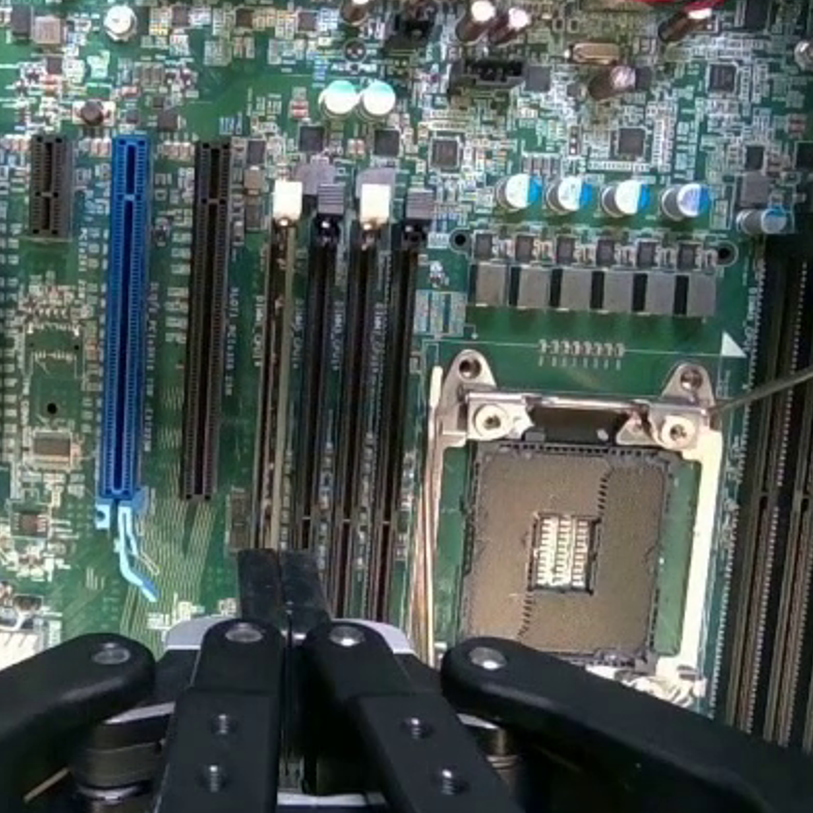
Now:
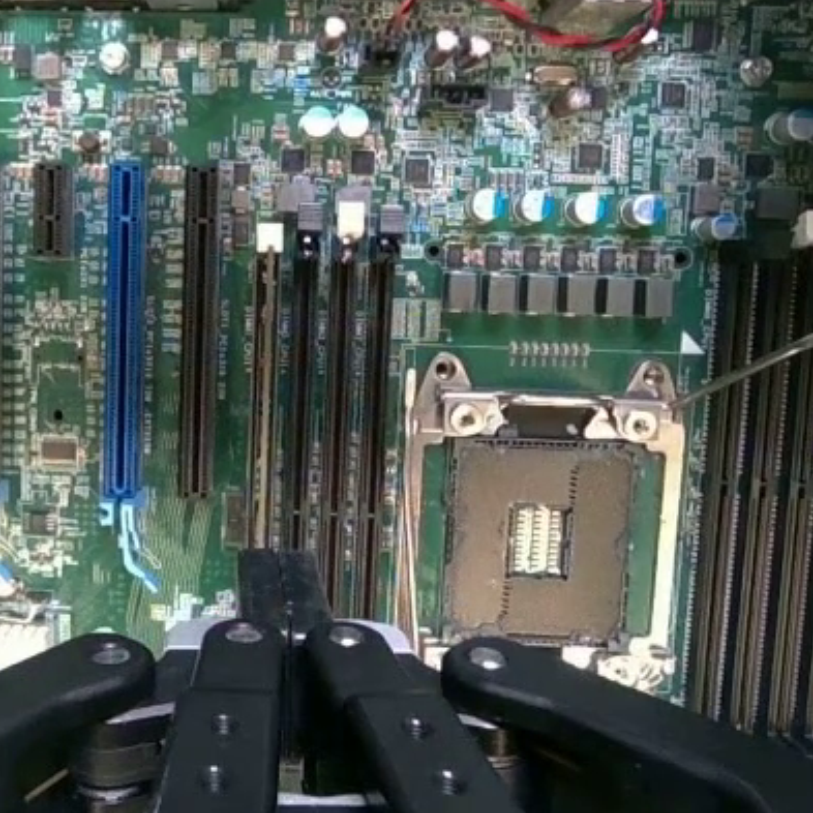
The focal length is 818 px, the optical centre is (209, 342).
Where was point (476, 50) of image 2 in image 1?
[514, 23]
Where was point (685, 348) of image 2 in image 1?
[726, 350]
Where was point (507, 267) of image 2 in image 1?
[539, 259]
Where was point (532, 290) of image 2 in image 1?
[565, 285]
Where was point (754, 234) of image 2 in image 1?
[804, 229]
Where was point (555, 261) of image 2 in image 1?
[590, 254]
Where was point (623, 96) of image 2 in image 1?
[669, 77]
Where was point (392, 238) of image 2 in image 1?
[417, 225]
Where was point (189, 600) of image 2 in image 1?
[188, 609]
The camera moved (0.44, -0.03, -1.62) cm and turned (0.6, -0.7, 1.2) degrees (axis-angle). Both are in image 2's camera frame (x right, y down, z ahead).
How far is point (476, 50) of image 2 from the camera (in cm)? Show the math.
Match in image 1: (514, 23)
Lens distortion: small
Corrected for the turn = (514, 23) rotated by (-0.6, 0.7, -1.2) degrees = (517, 25)
Shift in x = 517 − 476 = 41 px
Pixels from centre = 517 − 209 = 308 px
Depth = (focal length × move right − pixels from centre × move ahead) / shift = (818 × 0.44 − 308 × (-1.62)) / 41 = (359.92 − (-498.96)) / 41 = 858.88 / 41 = 20.9 cm
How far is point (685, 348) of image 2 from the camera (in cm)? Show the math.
Match in image 1: (726, 350)
Lens distortion: small
Corrected for the turn = (726, 350) rotated by (-0.6, 0.7, -1.2) degrees = (740, 348)
Shift in x = 740 − 685 = 55 px
Pixels from centre = 740 − 209 = 531 px
Depth = (focal length × move right − pixels from centre × move ahead) / shift = (818 × 0.44 − 531 × (-1.62)) / 55 = (359.92 − (-860.22)) / 55 = 1220.14 / 55 = 22.2 cm
